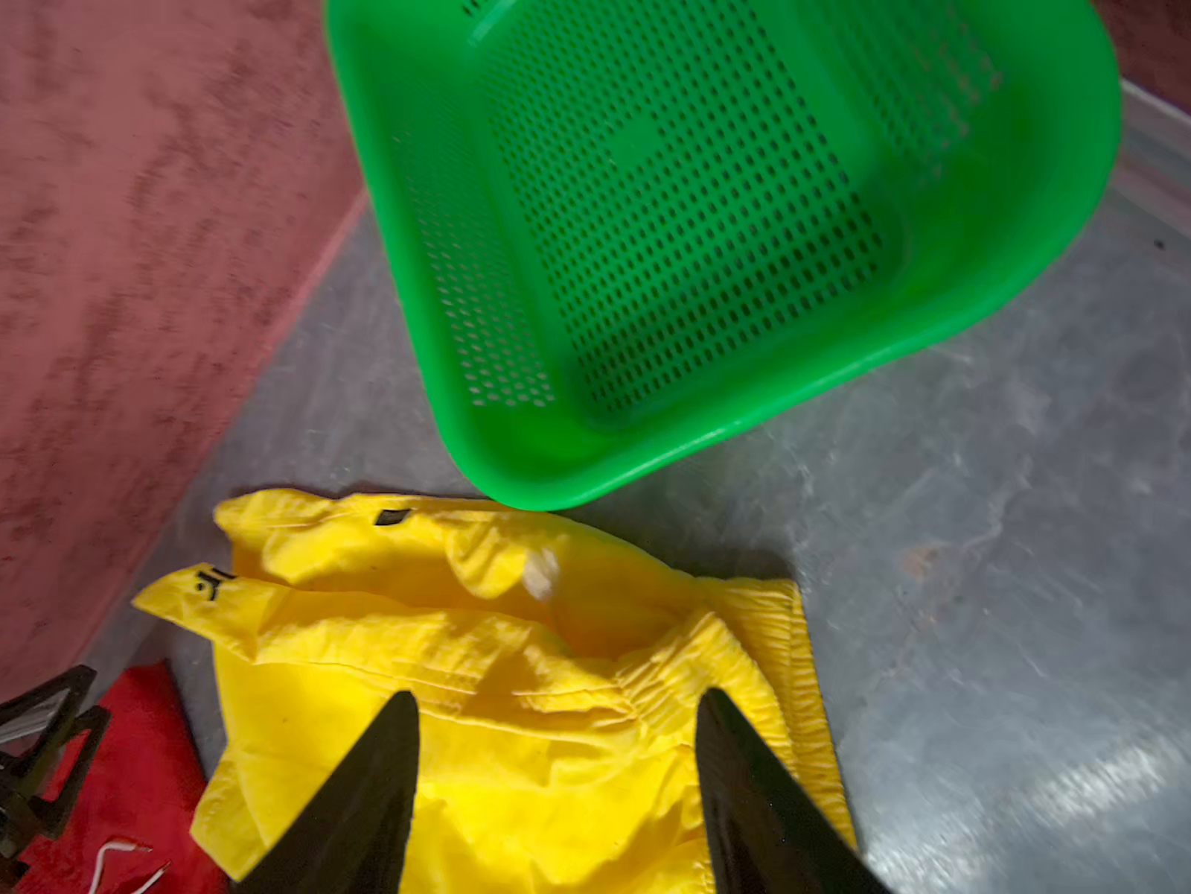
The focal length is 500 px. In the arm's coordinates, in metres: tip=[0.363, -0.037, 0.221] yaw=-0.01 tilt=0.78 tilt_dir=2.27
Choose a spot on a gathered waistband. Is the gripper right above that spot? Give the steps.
Gathered waistband: pixel (734, 643)
Where the gripper would land: (752, 568)
Offset right in the picture ≈ 0.006 m, ignoring height (the point only appears left of the landing spot because of the viewpoint)
Offset up in the picture ≈ -0.018 m
Picture right, in the arm's axes = (cos(yaw), sin(yaw)) = (cos(-0.01), sin(-0.01)) = (1.000, -0.010)
Picture up, in the arm's axes = (-sin(yaw), cos(yaw)) = (0.010, 1.000)
Move = offset right × picture right + offset up × picture up = 0.006 × (1.000, -0.010) + (-0.018) × (0.010, 1.000) = (0.006, -0.018) m
New position = tip + move = (0.363, -0.037) + (0.006, -0.018) = (0.369, -0.055) m
Distance to move = √(0.006² + (-0.018)²) = 0.019 m
Lined up (within 0.02 m)? 0.019 < 0.02, so yes
